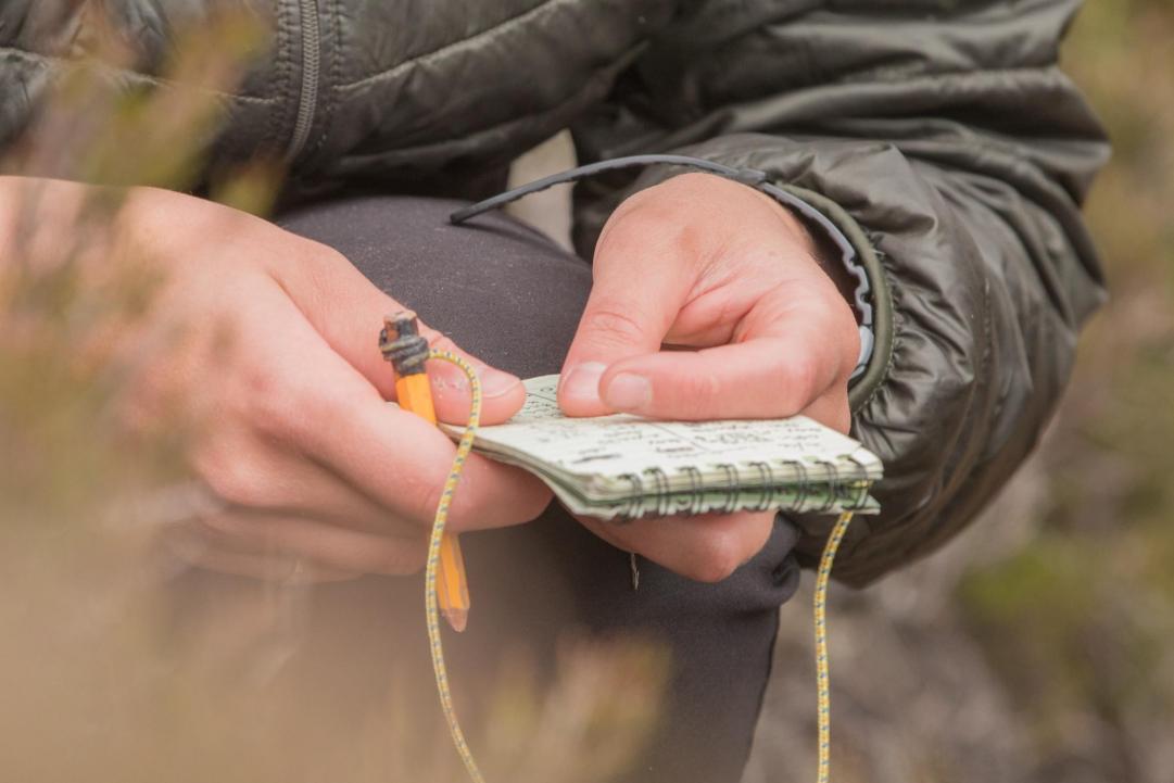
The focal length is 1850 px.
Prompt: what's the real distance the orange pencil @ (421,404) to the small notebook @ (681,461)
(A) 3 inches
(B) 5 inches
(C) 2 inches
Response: (A) 3 inches

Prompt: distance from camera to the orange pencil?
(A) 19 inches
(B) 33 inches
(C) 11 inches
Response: (A) 19 inches

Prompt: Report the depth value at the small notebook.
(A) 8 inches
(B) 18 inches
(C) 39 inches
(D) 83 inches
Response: (B) 18 inches

